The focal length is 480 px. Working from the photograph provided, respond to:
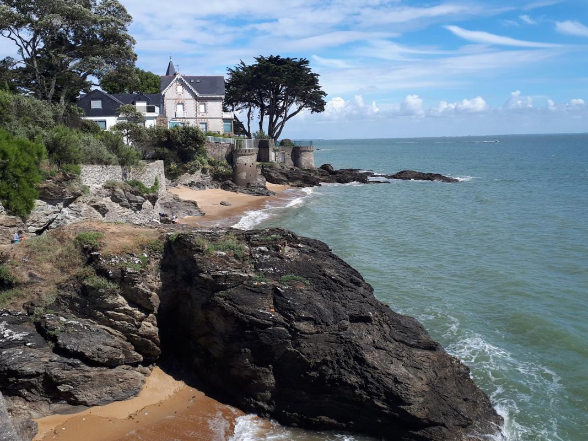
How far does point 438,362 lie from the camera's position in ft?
39.0

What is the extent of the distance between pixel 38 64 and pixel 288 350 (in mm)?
25251

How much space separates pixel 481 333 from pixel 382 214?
21.1 m

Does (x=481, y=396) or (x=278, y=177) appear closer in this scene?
(x=481, y=396)

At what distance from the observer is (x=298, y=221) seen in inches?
1261

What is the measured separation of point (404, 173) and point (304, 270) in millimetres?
51565

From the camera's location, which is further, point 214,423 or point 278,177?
point 278,177

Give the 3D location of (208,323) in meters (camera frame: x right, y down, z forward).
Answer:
(-2.17, 2.60, 12.21)

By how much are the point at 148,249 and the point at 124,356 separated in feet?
9.20

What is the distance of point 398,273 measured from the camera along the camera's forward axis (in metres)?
21.4

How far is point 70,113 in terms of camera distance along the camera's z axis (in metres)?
29.8

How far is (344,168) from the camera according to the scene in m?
70.6

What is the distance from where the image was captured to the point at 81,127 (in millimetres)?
29333

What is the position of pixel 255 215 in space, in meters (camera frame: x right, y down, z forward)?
(-2.71, -0.33, 34.08)

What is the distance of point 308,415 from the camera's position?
11061 mm

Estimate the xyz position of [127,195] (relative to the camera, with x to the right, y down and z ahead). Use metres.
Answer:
(-8.41, -1.24, 24.51)

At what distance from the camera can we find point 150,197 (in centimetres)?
2628

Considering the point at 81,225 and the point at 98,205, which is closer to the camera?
the point at 81,225

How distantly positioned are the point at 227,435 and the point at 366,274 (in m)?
11.6

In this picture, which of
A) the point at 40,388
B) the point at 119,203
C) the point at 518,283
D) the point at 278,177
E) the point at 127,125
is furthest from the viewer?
the point at 278,177

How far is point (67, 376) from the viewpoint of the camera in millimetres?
10737

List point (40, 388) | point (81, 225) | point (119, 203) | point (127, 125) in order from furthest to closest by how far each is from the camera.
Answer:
point (127, 125) → point (119, 203) → point (81, 225) → point (40, 388)

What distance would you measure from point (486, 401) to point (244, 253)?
704 centimetres
